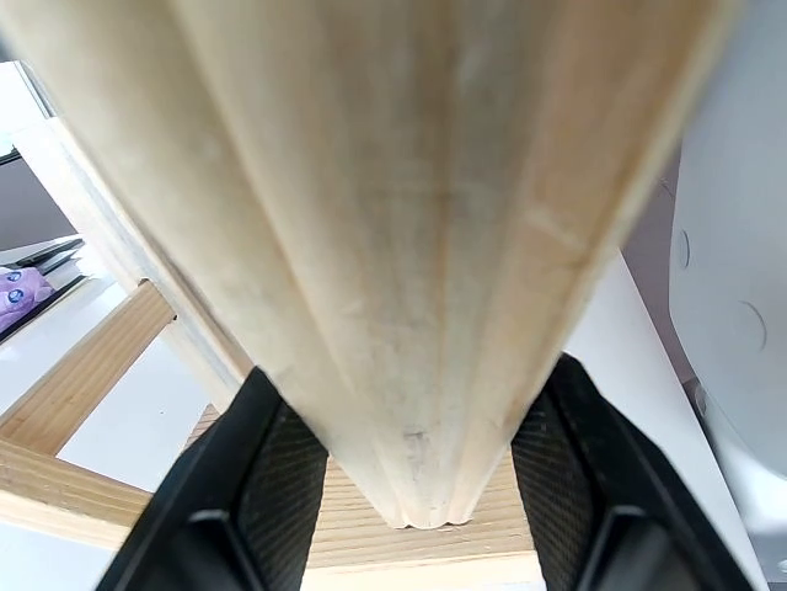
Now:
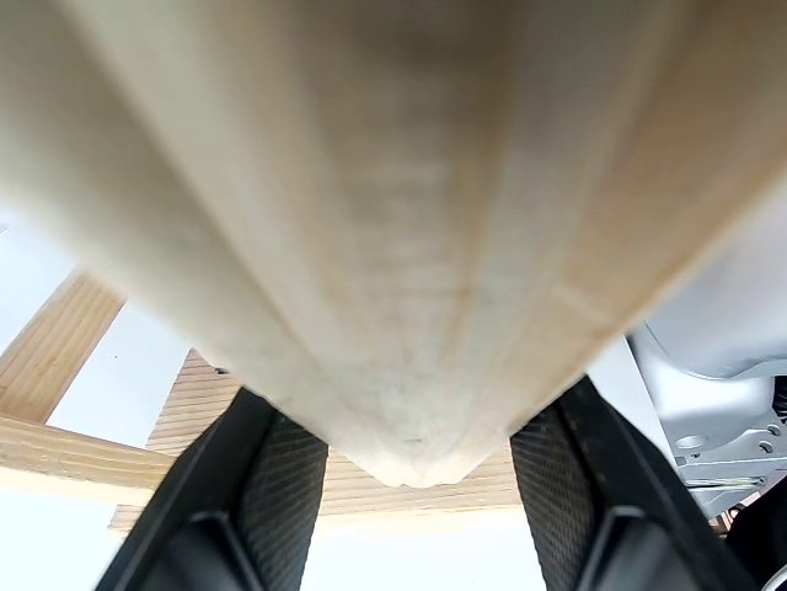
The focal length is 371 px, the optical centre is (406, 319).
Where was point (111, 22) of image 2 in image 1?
out of view
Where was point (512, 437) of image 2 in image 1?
on the gripper
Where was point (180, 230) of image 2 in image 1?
moved
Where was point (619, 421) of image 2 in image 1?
on the gripper
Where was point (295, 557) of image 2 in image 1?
on the gripper
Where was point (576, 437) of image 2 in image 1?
on the gripper
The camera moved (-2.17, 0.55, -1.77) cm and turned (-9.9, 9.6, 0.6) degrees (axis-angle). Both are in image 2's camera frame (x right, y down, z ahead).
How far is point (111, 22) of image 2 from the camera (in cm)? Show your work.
Match in image 1: out of view, so can't triangulate
Depth by eye ≈ 3.9 cm
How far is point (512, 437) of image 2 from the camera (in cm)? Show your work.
Match in image 1: it moves with the camera, so can't triangulate
Depth by eye ≈ 8.3 cm
